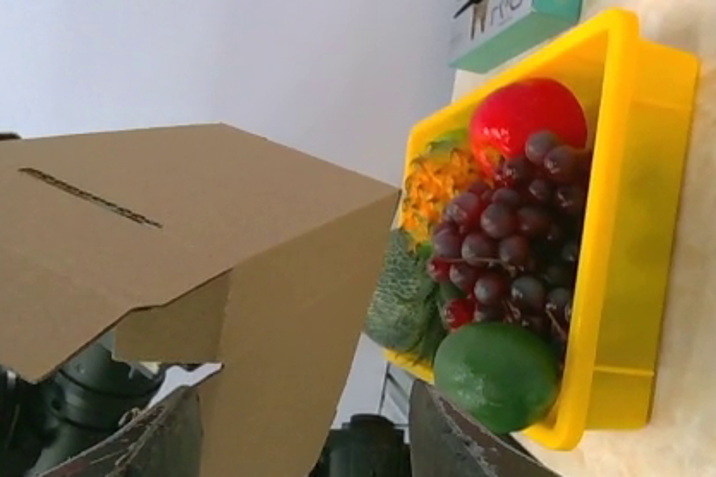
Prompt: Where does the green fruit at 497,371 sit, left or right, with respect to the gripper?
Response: right

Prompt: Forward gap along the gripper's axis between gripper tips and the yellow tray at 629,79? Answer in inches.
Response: 9.4

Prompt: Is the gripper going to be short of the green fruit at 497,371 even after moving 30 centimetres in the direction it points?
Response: No

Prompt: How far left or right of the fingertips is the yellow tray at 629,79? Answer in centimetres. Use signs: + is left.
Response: -16.8

